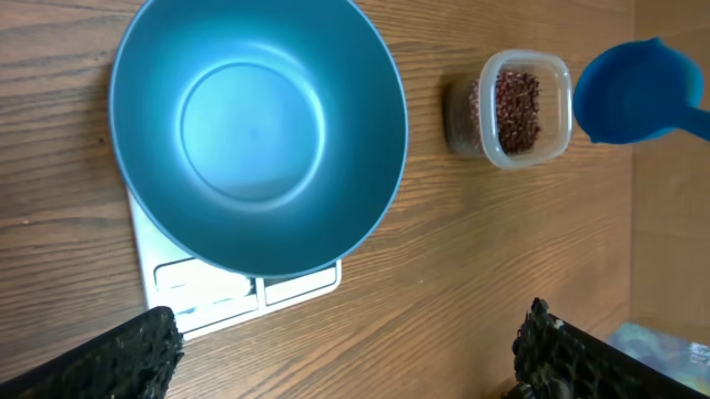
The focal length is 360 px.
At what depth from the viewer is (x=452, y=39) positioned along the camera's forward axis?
40.8 centimetres

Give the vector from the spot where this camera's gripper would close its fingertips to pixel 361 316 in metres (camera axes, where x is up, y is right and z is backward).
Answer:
(-0.084, 0.006, -0.268)

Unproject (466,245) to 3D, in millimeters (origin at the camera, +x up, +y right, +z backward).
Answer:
(-57, 137, -450)

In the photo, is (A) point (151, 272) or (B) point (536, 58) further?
(B) point (536, 58)

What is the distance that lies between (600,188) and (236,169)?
67.5cm

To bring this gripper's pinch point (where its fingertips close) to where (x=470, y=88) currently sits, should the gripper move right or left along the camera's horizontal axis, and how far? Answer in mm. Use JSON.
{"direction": "right", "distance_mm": 117}

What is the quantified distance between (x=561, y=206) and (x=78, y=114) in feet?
2.049

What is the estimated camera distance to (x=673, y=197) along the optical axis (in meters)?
0.697

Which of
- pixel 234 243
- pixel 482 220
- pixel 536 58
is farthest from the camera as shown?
pixel 482 220

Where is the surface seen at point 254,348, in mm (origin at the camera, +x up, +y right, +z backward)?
(-125, -86, -301)

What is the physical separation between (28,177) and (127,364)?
0.206 metres

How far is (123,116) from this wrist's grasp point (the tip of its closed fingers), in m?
0.144

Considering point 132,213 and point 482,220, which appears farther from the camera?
point 482,220

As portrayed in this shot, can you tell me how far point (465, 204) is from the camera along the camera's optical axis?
44.3cm

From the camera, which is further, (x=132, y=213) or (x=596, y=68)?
(x=596, y=68)

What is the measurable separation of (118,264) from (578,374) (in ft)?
0.873

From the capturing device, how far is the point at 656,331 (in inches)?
29.42

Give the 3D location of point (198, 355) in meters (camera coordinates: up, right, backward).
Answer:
(-0.119, -0.122, -0.275)

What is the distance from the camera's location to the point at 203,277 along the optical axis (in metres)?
0.255

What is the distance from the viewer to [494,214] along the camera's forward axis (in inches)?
18.85

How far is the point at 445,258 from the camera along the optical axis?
430mm

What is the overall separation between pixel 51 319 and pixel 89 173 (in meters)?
0.094

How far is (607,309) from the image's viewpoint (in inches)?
28.37

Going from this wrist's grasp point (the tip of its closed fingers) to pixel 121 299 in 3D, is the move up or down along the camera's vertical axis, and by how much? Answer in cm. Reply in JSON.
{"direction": "down", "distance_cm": 3.4}

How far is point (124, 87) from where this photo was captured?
161 mm

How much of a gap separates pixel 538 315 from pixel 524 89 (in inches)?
15.17

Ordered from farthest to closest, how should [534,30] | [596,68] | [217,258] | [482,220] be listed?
[534,30] > [482,220] > [596,68] > [217,258]
